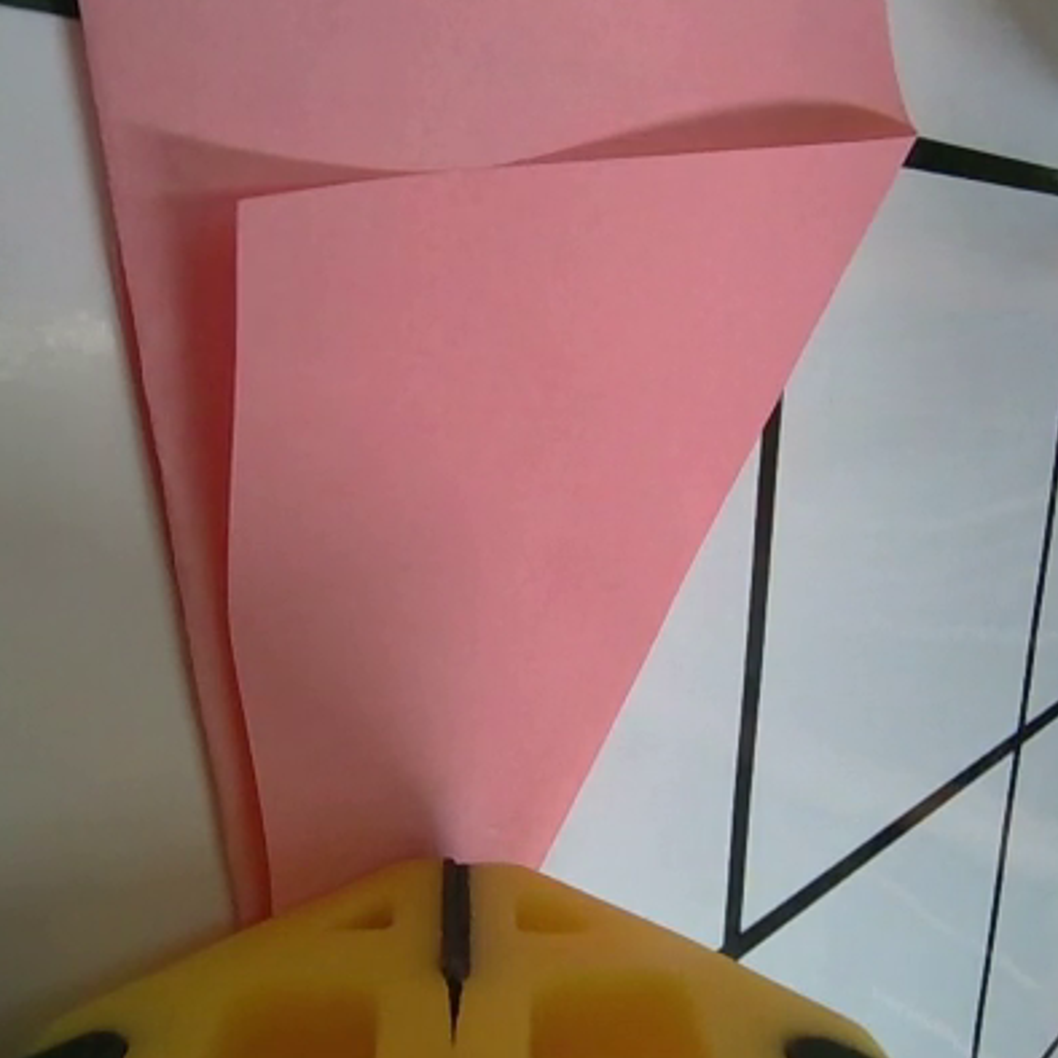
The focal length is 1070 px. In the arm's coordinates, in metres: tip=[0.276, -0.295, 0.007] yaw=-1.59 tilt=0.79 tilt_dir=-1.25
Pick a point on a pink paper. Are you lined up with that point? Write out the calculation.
Pink paper: pixel (315, 33)
Going straight down, the gripper lands at: (428, 901)
Error right in the picture ≈ -0.011 m
Error up in the picture ≈ 0.071 m
Picture right, in the arm's axes = (cos(yaw), sin(yaw)) = (cos(-1.59), sin(-1.59)) = (-0.019, -1.000)
Picture up, in the arm's axes = (-sin(yaw), cos(yaw)) = (1.000, -0.019)
Move = error right · picture right + error up · picture up = -0.011 · (-0.019, -1.000) + 0.071 · (1.000, -0.019) = (0.071, 0.010) m
New position = tip + move = (0.276, -0.295) + (0.071, 0.010) = (0.347, -0.285) m
Distance to move = √(0.071² + 0.010²) = 0.072 m
Lined up (within 0.02 m)? 0.072 ≥ 0.02, so no
